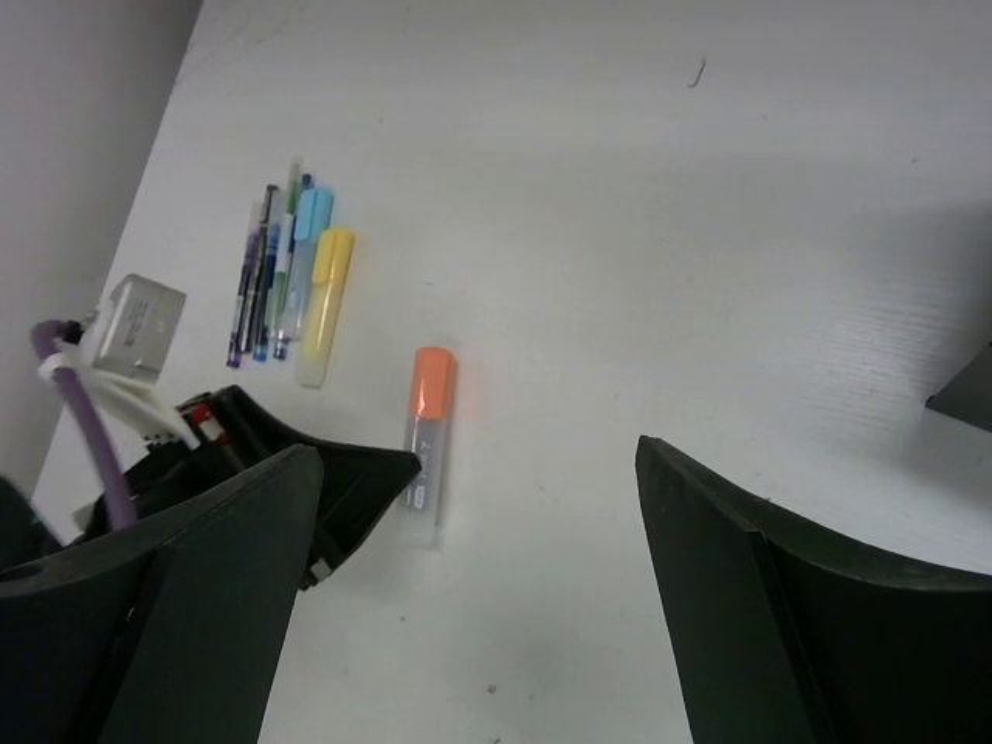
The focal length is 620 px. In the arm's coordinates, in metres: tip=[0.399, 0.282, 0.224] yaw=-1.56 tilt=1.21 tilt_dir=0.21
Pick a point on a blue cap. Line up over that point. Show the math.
Blue cap: pixel (315, 205)
Spot straight below the gripper: (668, 506)
Error right in the image ≈ -0.238 m
Error up in the image ≈ 0.232 m
Image right, in the arm's axes = (cos(yaw), sin(yaw)) = (cos(-1.56), sin(-1.56)) = (0.011, -1.000)
Image up, in the arm's axes = (-sin(yaw), cos(yaw)) = (1.000, 0.011)
Move = error right * image right + error up * image up = -0.238 * (0.011, -1.000) + 0.232 * (1.000, 0.011) = (0.229, 0.241) m
Target = tip + move = (0.399, 0.282) + (0.229, 0.241) = (0.628, 0.523) m
Distance to move = sqrt(0.229^2 + 0.241^2) = 0.332 m
Lined up before the move (within 0.02 m)? 0.332 >= 0.02, so no
